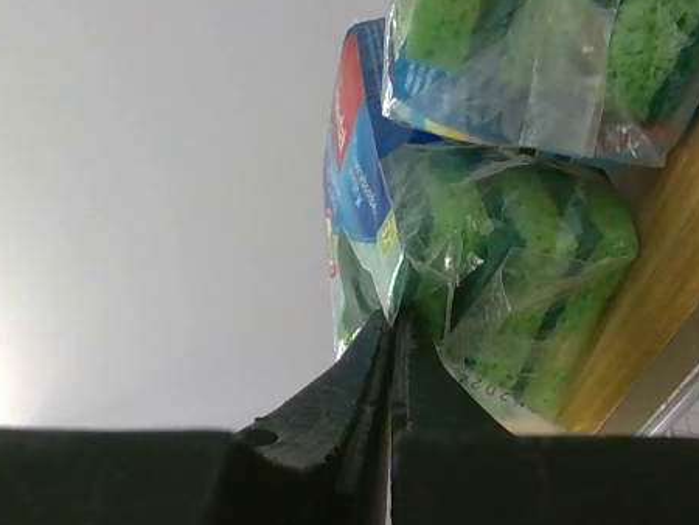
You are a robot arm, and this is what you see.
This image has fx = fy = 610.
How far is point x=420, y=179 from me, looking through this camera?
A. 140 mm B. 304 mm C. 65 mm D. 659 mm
A
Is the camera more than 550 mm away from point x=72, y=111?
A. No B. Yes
A
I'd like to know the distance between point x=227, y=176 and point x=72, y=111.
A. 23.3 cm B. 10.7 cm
B
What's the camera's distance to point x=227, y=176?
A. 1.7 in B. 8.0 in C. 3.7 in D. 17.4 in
D
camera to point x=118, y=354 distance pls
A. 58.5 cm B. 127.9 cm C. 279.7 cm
A
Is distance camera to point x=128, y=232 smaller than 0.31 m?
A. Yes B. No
B
